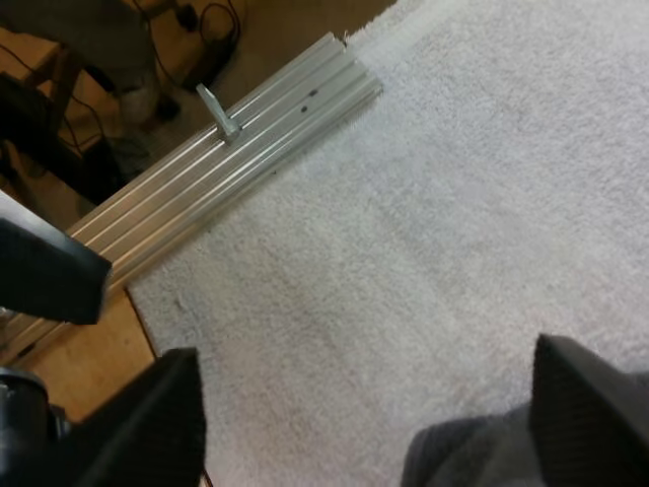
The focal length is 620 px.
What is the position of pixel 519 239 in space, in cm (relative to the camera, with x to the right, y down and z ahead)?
(11.4, -0.8, 37.7)

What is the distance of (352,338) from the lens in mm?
388

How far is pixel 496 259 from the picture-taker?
377mm

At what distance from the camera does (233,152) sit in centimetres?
49.0

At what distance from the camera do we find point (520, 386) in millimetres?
339

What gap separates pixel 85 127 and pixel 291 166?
138.1 cm

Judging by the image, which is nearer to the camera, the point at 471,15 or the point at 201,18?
the point at 471,15

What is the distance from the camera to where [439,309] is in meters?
0.375

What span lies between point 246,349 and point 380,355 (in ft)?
0.309

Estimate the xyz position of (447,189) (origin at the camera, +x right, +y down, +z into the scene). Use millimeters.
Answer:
(77, -43, 413)

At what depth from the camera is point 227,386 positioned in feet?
1.331

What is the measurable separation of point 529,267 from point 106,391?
303 mm

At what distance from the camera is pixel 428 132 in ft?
1.444

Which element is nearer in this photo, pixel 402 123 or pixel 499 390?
pixel 499 390

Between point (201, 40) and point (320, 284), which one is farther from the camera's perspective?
point (201, 40)

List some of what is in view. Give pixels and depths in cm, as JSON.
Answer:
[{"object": "towel", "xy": [460, 455], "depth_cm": 33.2}, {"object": "rail", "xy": [229, 153], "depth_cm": 49.0}]

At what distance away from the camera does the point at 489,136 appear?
1.380ft

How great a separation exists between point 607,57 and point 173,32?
4.911ft
